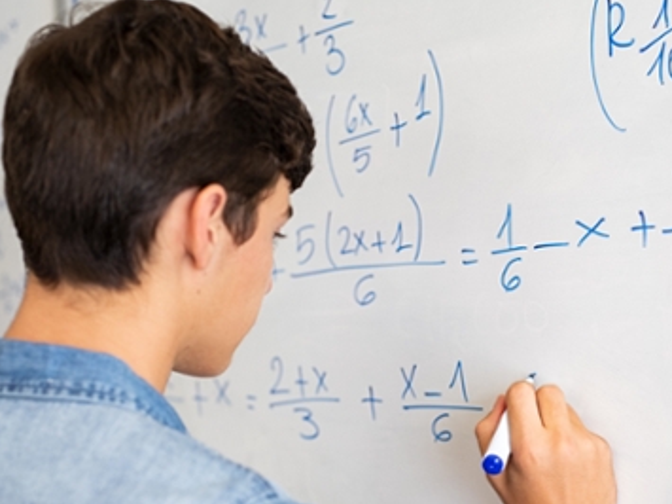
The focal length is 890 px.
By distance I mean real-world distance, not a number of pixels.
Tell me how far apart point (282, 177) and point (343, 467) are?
368 millimetres

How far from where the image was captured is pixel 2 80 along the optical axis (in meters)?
1.30

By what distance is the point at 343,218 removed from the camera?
0.91 m

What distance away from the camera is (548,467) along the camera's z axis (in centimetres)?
69

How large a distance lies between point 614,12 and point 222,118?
0.33 meters

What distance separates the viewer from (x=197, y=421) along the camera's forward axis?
107 cm

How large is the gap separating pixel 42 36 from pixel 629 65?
1.44 feet

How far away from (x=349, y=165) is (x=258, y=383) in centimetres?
27

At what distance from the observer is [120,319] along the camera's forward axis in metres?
0.61

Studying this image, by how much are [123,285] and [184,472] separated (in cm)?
14

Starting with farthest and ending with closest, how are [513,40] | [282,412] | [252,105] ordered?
[282,412]
[513,40]
[252,105]

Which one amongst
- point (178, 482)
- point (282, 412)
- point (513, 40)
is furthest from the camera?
point (282, 412)

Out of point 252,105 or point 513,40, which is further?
point 513,40

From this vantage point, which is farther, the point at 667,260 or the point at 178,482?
the point at 667,260

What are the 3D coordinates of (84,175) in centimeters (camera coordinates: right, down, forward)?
(-16, -5, 58)

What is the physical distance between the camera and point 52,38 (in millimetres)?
620

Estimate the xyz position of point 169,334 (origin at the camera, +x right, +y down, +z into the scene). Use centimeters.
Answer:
(-12, 6, 63)

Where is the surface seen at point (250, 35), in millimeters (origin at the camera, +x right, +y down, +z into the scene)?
(-94, -240, 996)

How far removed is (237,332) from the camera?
69 cm

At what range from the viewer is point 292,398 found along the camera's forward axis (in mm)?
961

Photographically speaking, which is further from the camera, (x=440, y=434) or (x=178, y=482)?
(x=440, y=434)

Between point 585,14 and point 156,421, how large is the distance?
1.51 ft

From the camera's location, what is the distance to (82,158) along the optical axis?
1.90 feet
